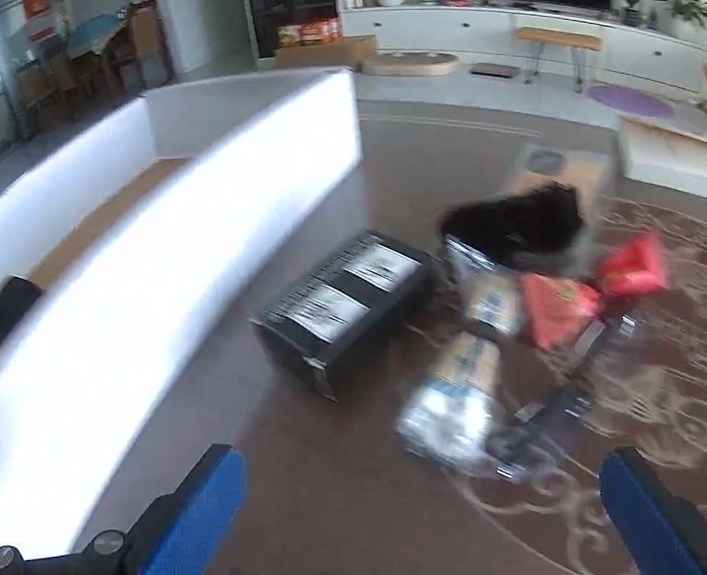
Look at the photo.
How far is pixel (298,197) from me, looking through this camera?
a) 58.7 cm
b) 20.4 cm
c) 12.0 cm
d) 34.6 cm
d
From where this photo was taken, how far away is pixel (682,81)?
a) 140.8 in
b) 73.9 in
b
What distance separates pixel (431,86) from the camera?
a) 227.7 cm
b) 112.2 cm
a
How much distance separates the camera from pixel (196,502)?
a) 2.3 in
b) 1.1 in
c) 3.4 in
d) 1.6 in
c
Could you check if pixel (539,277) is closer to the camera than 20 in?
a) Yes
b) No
a
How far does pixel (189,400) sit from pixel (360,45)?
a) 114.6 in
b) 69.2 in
a
